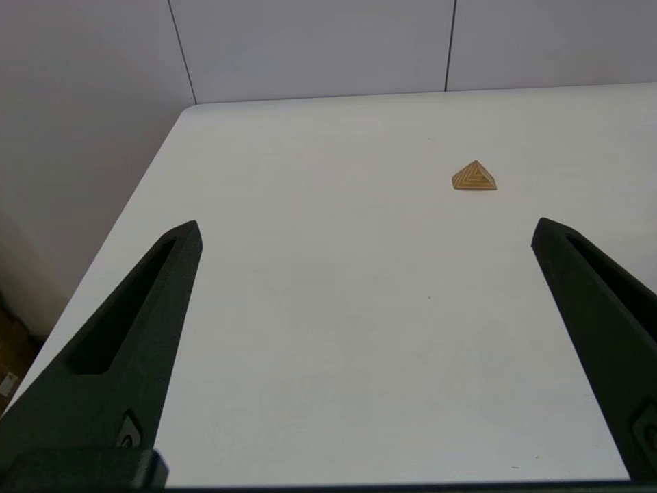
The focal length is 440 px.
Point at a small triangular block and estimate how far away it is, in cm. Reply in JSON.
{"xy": [473, 179], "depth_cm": 49.5}
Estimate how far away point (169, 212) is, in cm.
48.3
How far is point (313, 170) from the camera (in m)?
0.537
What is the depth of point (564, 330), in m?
0.347
